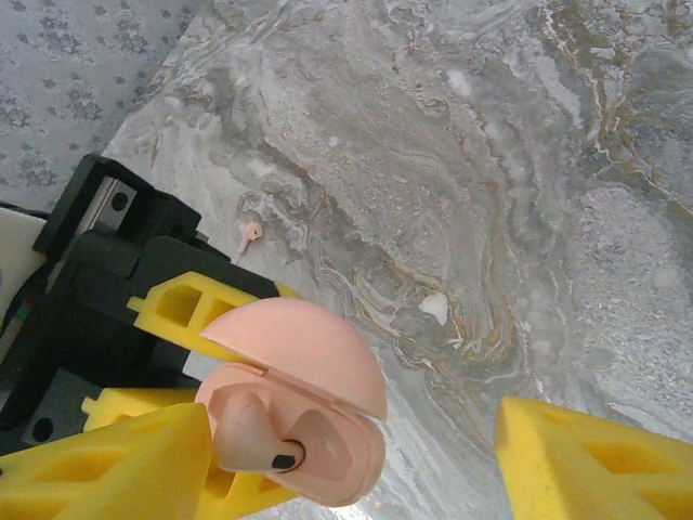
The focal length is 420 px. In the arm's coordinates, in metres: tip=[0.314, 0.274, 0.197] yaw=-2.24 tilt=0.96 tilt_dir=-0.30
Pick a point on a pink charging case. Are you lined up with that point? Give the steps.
Pink charging case: at (314, 373)
Where the gripper would land, going straight down: (354, 420)
Error right in the image: about 0.000 m
Error up in the image: about 0.009 m
Image right, in the arm's axes = (cos(yaw), sin(yaw)) = (cos(-2.24), sin(-2.24)) = (-0.620, -0.784)
Image up, in the arm's axes = (-sin(yaw), cos(yaw)) = (0.784, -0.620)
Move = error right * image right + error up * image up = 0.000 * (-0.620, -0.784) + 0.009 * (0.784, -0.620) = (0.007, -0.006) m
Target = tip + move = (0.314, 0.274) + (0.007, -0.006) = (0.321, 0.268) m
Distance to move = sqrt(0.007^2 + (-0.006)^2) = 0.009 m
Lined up (within 0.02 m)? 0.009 < 0.02, so yes
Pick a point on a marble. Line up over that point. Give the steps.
Marble: at (460, 170)
Where the gripper would land, going straight down: (354, 420)
Error right in the image: about 0.003 m
Error up in the image: about 0.178 m
Image right, in the arm's axes = (cos(yaw), sin(yaw)) = (cos(-2.24), sin(-2.24)) = (-0.620, -0.784)
Image up, in the arm's axes = (-sin(yaw), cos(yaw)) = (0.784, -0.620)
Move = error right * image right + error up * image up = 0.003 * (-0.620, -0.784) + 0.178 * (0.784, -0.620) = (0.138, -0.113) m
Target = tip + move = (0.314, 0.274) + (0.138, -0.113) = (0.452, 0.161) m
Distance to move = sqrt(0.138^2 + (-0.113)^2) = 0.178 m
Lined up already (within 0.02 m)? 0.178 >= 0.02, so no
